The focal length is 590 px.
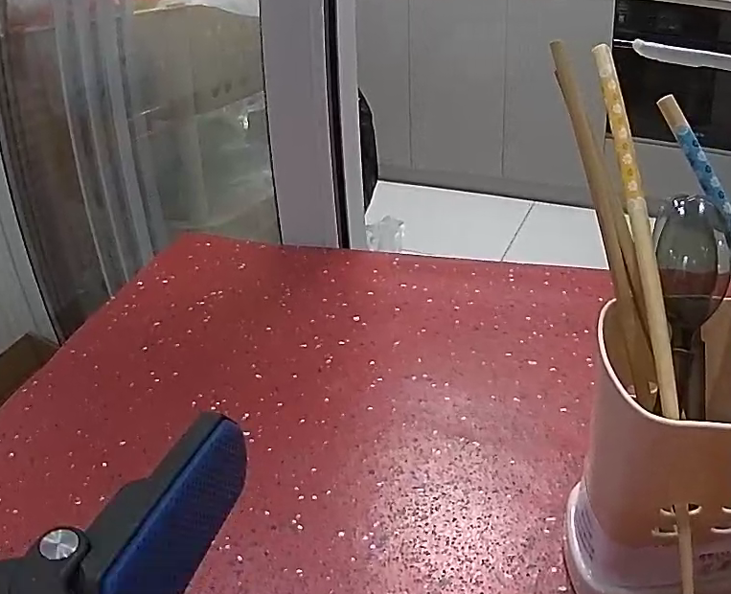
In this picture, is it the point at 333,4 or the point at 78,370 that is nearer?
the point at 78,370

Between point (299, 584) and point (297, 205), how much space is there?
0.38 metres

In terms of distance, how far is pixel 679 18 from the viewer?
1.42 metres

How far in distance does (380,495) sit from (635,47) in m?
1.66

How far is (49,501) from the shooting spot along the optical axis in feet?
1.03

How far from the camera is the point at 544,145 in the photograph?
1.83 m

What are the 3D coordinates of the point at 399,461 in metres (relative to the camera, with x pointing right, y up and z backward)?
(0.017, -0.095, -0.332)

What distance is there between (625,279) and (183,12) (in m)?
0.62

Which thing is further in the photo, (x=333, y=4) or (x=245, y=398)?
(x=333, y=4)

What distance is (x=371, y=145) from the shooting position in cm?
97.5

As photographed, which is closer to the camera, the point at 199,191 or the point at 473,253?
the point at 199,191

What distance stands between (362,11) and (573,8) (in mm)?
737

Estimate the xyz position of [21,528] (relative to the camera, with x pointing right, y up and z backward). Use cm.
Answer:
(-21.5, -14.0, -29.5)

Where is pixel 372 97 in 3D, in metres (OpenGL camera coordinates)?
(0.008, 0.712, -2.041)

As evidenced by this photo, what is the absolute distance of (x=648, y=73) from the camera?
5.076 ft

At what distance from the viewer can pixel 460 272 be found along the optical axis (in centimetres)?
51.4

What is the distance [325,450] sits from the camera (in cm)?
34.4

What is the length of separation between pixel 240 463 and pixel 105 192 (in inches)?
28.22

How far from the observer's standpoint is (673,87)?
1531mm

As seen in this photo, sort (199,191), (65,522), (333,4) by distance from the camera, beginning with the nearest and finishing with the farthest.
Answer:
(65,522)
(333,4)
(199,191)

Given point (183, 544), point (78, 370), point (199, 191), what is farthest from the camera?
point (199, 191)

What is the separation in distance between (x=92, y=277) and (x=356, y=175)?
1.820 feet

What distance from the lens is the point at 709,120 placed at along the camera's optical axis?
152.4 centimetres
